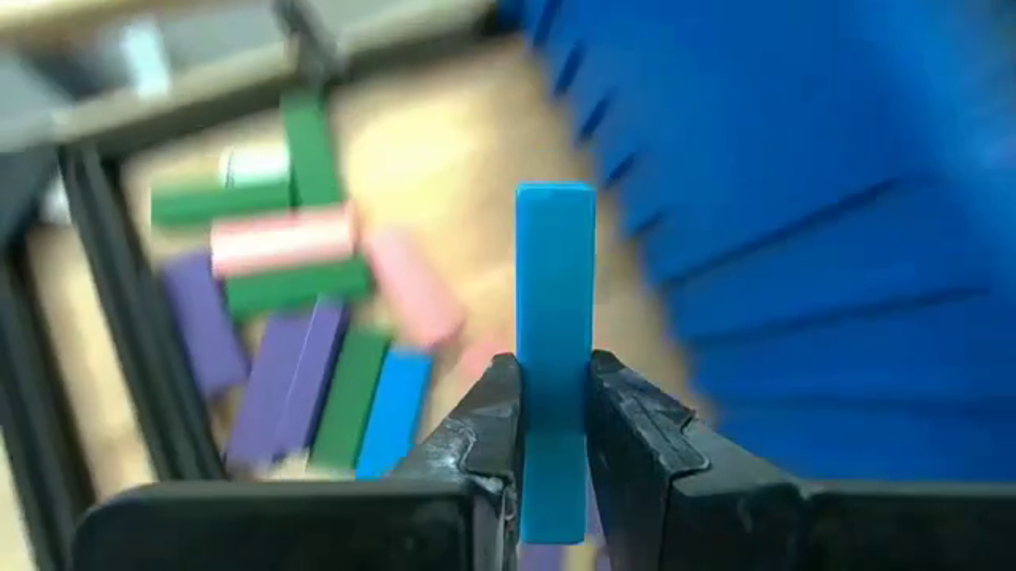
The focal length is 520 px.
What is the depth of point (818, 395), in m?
0.200
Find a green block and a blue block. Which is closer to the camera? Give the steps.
Green block: pixel (365, 346), depth ~ 27.6 cm
Blue block: pixel (556, 206), depth ~ 9.4 cm
Depths: 9.4 < 27.6
Closer: blue block
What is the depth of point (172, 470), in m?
0.249
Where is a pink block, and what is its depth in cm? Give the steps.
Pixel: (421, 300)
Opposite edges: (372, 233), (446, 340)
Size in pixels = sqrt((446 - 372)**2 + (340 - 233)**2) = 130 px
Physical size ~ 7.4 cm
Distance from the camera = focal length * physical size / size in pixels = 520 * 7.4 / 130 = 29.6 cm
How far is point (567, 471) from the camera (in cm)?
10.1
